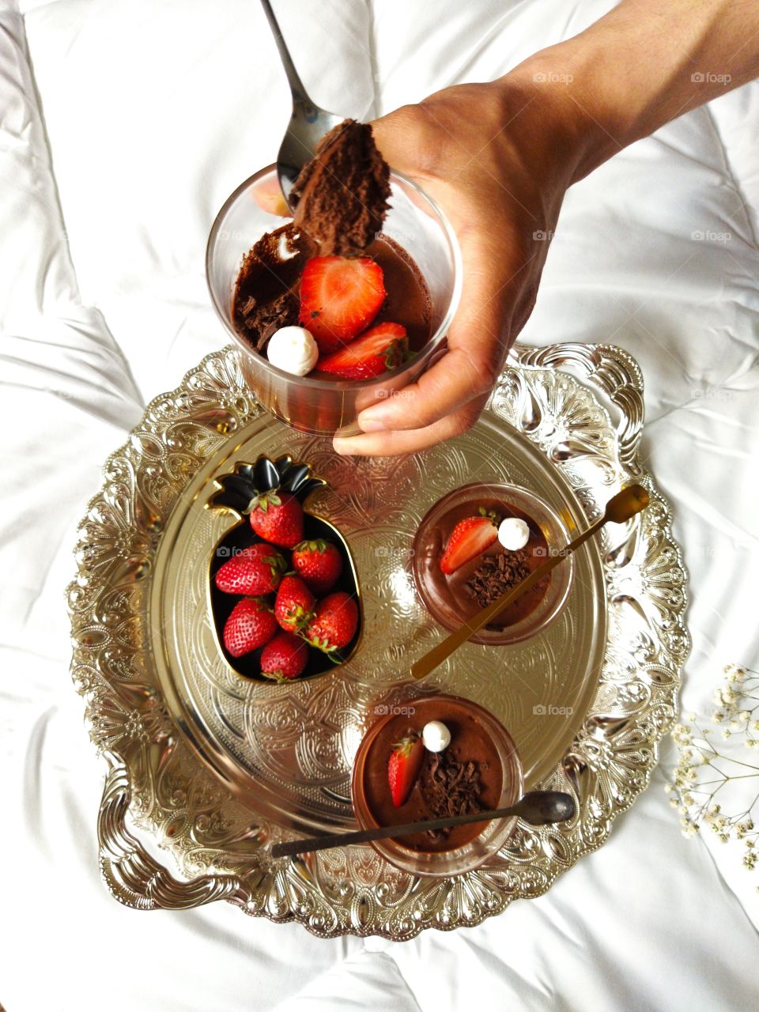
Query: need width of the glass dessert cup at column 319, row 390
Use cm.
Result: 8.9
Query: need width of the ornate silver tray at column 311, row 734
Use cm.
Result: 27.9
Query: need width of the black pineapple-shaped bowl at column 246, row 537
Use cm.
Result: 6.0
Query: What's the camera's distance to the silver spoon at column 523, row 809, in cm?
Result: 45.7
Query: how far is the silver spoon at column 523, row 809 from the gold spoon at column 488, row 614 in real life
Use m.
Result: 0.082
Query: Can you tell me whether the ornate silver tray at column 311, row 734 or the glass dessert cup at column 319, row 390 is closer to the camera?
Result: glass dessert cup
